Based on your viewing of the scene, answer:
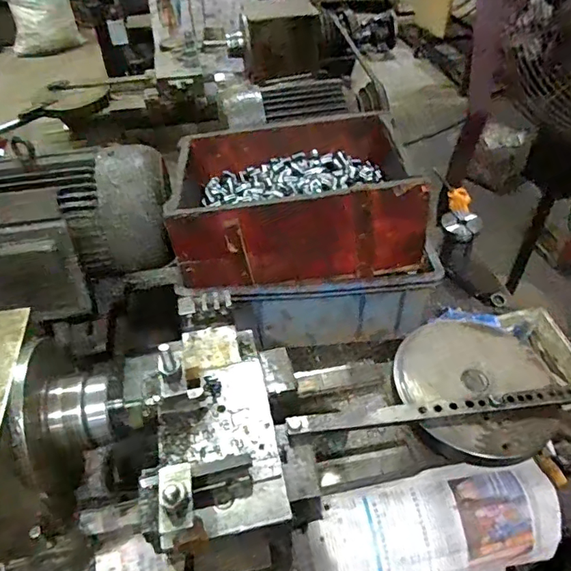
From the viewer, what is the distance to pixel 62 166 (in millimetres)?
690

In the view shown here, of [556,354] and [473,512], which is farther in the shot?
[556,354]

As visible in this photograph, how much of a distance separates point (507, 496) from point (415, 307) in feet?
1.181

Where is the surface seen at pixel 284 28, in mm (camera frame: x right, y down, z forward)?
(-3, -634, 1198)

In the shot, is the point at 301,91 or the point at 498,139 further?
the point at 498,139

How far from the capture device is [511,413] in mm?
538

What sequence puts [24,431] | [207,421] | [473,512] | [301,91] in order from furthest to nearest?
[301,91] → [473,512] → [207,421] → [24,431]

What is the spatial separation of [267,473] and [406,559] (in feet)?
0.793

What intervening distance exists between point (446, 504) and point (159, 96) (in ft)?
3.584

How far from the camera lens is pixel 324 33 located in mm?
1243

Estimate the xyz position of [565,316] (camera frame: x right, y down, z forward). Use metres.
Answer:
(1.038, 0.115, 1.802)

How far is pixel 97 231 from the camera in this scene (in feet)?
2.176

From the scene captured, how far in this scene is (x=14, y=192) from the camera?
66.1 centimetres

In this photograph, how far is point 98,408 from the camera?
0.457 metres

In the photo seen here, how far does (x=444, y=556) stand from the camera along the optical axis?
1.858 feet

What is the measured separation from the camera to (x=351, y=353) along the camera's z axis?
0.803 m

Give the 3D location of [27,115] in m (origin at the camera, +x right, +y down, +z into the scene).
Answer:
(-0.637, -0.419, 1.200)

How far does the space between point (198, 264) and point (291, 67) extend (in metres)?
0.760

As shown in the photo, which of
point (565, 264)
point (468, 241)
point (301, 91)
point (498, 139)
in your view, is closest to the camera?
point (468, 241)

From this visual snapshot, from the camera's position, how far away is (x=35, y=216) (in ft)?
2.138

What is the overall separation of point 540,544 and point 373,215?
452 millimetres

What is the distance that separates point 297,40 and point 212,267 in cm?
79.5

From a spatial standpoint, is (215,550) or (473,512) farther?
(473,512)
